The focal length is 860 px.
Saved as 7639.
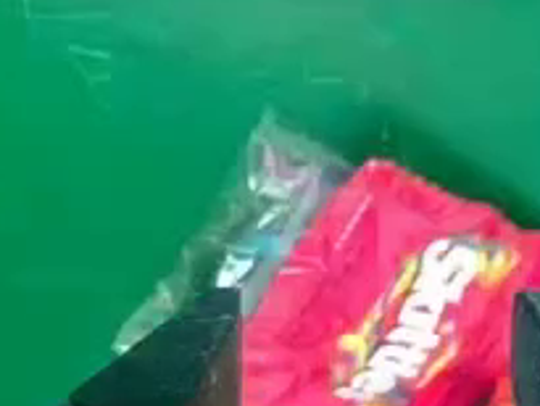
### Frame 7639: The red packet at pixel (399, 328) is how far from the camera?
213mm

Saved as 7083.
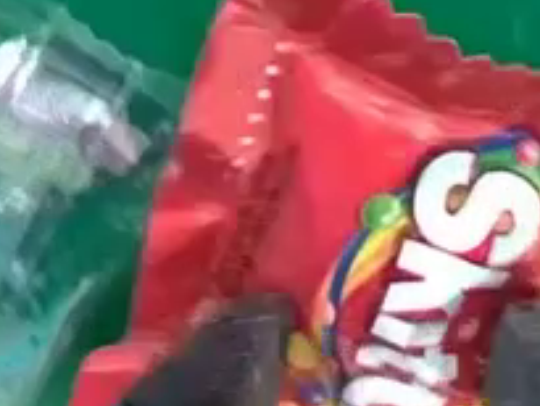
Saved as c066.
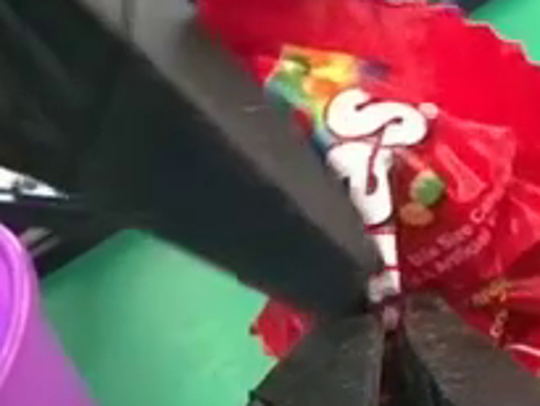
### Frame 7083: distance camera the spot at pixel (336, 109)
86mm

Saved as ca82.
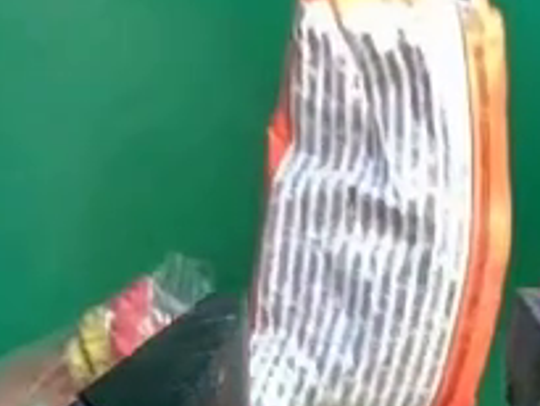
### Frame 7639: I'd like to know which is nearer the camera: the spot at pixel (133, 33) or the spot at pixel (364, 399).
The spot at pixel (133, 33)

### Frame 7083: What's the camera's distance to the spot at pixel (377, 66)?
84mm

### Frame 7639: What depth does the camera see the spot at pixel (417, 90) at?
197mm

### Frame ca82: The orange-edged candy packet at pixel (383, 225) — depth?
123mm

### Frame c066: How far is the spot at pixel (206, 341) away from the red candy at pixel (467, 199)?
396mm

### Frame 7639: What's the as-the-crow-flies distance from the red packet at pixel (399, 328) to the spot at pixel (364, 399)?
27mm

